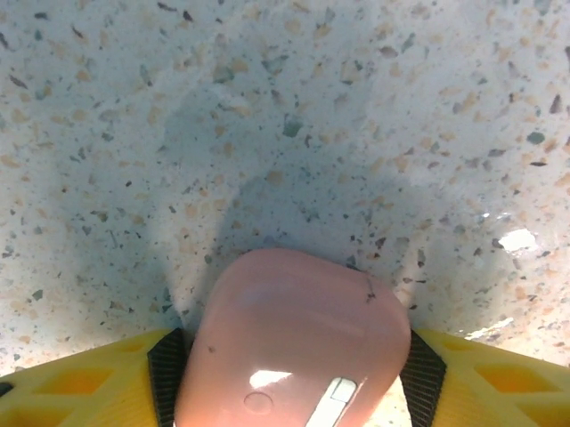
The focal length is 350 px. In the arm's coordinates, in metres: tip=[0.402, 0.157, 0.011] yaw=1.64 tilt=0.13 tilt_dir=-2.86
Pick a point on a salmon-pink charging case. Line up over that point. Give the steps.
Salmon-pink charging case: at (294, 347)
Going straight down, the gripper lands at: (291, 346)
Offset right in the picture: about 0.001 m
Offset up in the picture: about 0.015 m
Picture right, in the arm's axes = (cos(yaw), sin(yaw)) = (cos(1.64), sin(1.64)) = (-0.069, 0.998)
Picture up, in the arm's axes = (-sin(yaw), cos(yaw)) = (-0.998, -0.069)
Move = offset right * picture right + offset up * picture up = 0.001 * (-0.069, 0.998) + 0.015 * (-0.998, -0.069) = (-0.015, 0.000) m
Goal = tip + move = (0.402, 0.157) + (-0.015, 0.000) = (0.387, 0.157) m
Distance to move = sqrt((-0.015)^2 + 0.000^2) = 0.015 m
Lined up to begin with (within 0.02 m)? 0.015 < 0.02, so yes
